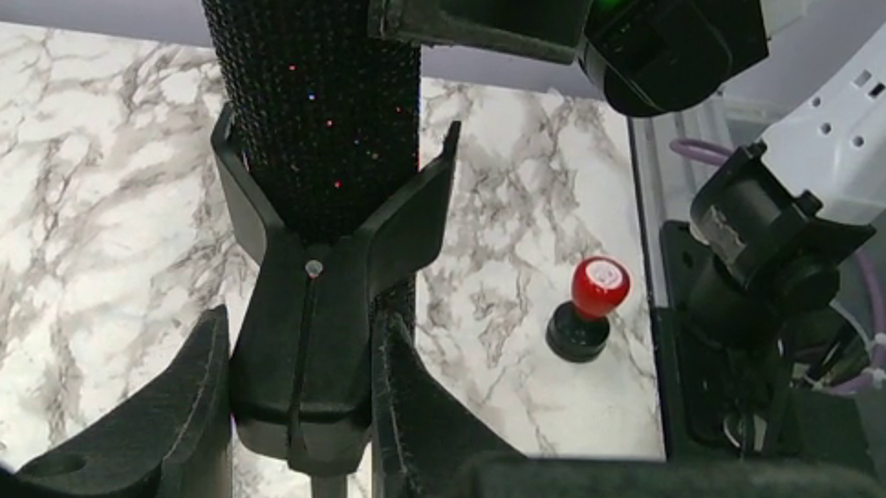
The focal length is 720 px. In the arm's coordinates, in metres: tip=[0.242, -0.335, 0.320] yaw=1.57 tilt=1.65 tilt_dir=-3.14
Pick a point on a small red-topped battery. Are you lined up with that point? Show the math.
Small red-topped battery: at (594, 301)
Where the gripper would land if lowered vertically: (310, 330)
Offset right in the image ≈ 0.172 m
Offset up in the image ≈ 0.203 m
Image right, in the arm's axes = (cos(yaw), sin(yaw)) = (cos(1.57), sin(1.57)) = (0.001, 1.000)
Image up, in the arm's axes = (-sin(yaw), cos(yaw)) = (-1.000, 0.001)
Move = offset right × image right + offset up × image up = 0.172 × (0.001, 1.000) + 0.203 × (-1.000, 0.001) = (-0.203, 0.172) m
New position = tip + move = (0.242, -0.335) + (-0.203, 0.172) = (0.039, -0.163) m
Distance to move = √((-0.203)² + 0.172²) = 0.266 m
Lined up (within 0.02 m)? 0.266 ≥ 0.02, so no
